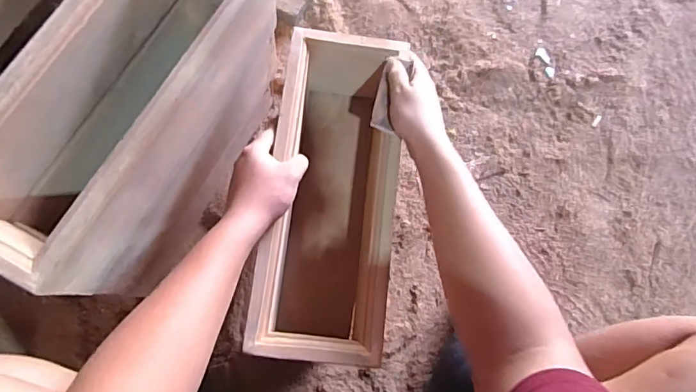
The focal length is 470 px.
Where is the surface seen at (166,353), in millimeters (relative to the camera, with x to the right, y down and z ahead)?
(-146, 126, 379)

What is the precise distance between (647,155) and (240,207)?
0.789 metres

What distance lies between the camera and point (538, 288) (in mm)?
423

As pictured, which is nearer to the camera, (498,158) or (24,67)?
(24,67)

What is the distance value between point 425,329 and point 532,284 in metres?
0.382

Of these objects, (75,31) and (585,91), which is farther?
(585,91)

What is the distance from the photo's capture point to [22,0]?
0.658m

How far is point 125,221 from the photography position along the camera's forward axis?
512mm

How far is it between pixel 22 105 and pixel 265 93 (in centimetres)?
36.0

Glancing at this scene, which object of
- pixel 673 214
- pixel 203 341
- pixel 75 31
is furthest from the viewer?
pixel 673 214

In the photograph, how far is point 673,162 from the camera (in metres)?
0.888

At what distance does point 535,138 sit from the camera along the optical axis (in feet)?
2.900

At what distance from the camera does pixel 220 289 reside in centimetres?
44.4

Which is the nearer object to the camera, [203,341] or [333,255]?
[203,341]

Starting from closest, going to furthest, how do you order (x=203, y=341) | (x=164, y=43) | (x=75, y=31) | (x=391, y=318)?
(x=203, y=341), (x=75, y=31), (x=164, y=43), (x=391, y=318)

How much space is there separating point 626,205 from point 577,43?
0.330m

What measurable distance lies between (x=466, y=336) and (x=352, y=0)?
2.321 feet

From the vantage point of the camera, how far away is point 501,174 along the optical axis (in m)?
0.864

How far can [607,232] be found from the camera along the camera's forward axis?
0.852 meters

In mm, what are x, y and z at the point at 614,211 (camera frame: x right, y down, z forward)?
(487, 27, 863)

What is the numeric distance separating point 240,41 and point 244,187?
0.565ft

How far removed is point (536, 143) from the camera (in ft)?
2.895

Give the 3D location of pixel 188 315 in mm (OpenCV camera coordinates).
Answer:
(-138, 103, 407)
